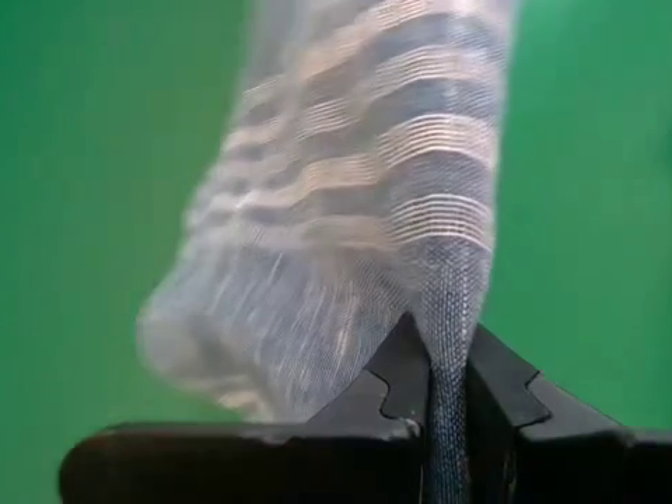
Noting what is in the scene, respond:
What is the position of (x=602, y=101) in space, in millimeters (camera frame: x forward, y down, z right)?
(344, -121, 214)

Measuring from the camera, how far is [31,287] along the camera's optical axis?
0.963ft

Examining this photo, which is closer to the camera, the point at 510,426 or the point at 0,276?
the point at 510,426

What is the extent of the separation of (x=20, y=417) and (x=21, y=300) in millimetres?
69

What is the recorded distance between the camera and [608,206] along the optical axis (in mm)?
334

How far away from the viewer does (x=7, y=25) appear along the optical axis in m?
0.312

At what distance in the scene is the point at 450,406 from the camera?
0.076m

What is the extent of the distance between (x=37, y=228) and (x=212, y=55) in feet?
0.521

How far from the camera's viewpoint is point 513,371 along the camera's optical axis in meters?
0.072

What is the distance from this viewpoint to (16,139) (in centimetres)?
30.3

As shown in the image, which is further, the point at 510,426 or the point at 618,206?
the point at 618,206

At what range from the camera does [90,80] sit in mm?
314

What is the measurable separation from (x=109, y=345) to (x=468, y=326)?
0.271 m

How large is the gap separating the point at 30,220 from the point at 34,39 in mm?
119

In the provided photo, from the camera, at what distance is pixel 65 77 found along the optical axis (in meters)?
0.312

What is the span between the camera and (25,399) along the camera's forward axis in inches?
11.24

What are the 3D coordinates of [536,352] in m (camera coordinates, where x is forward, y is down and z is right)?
(0.318, 0.073, 0.147)

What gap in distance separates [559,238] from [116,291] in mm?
310

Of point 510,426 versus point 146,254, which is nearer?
point 510,426

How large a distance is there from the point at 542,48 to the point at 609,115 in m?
0.076

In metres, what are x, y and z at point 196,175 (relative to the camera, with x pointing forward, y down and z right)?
(0.310, -0.050, -0.091)
